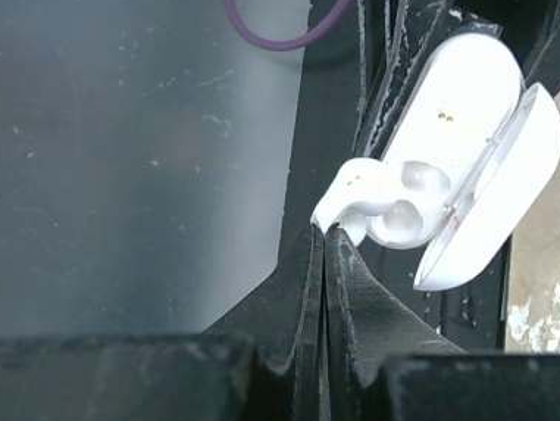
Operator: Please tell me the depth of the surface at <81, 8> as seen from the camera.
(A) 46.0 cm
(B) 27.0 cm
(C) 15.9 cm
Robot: A
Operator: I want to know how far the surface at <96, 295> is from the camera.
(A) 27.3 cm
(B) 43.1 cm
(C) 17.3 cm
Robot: B
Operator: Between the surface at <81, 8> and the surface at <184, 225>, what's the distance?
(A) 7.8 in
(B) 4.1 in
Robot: A
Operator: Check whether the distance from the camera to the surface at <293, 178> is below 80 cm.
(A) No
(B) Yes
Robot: B
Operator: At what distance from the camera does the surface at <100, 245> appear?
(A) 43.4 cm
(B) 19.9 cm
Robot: A
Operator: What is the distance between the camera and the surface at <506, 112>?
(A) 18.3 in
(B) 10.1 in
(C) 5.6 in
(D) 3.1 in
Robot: C
